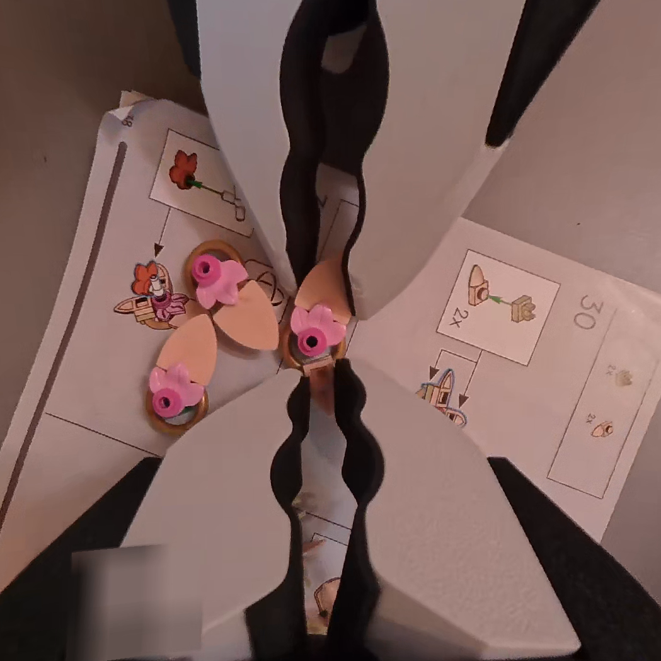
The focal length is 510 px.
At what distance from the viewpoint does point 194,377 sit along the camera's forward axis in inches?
5.59

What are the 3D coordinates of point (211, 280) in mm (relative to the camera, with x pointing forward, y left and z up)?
(143, 33, 12)

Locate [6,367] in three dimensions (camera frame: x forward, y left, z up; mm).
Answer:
(153, 98, -13)

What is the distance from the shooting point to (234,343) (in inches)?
6.02

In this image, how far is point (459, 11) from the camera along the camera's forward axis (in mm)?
97

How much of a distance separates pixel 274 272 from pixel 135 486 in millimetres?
86

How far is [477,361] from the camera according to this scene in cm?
15.1

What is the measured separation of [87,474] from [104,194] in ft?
0.271

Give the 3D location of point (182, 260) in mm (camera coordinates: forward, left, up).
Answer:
(156, 44, 18)

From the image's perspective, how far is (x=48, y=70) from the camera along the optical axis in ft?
0.542

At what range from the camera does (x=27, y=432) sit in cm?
15.0

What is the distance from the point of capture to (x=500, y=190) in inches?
6.20

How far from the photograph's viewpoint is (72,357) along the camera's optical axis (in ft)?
0.502

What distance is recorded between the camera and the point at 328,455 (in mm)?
147
